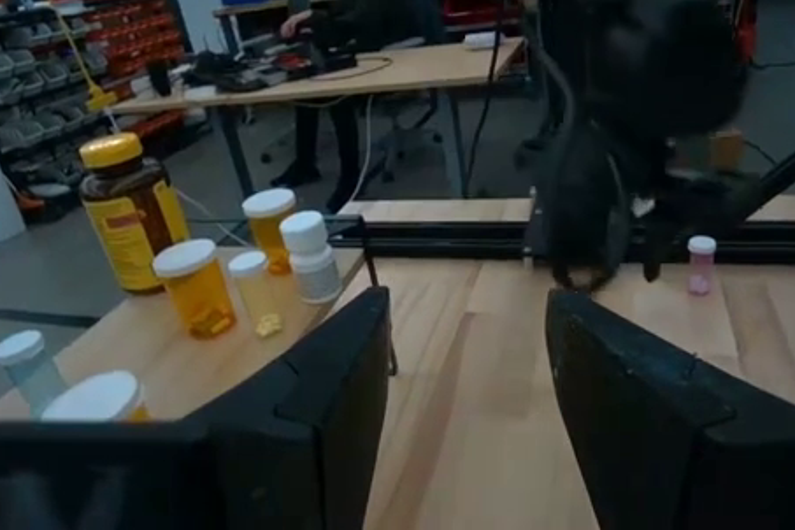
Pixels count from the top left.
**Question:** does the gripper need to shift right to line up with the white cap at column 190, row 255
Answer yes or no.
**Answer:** no

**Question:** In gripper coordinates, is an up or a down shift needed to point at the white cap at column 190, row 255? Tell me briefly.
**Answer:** Move the gripper down.

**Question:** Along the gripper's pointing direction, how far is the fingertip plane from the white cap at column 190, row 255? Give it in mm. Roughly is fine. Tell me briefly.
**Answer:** Something like 287 millimetres.

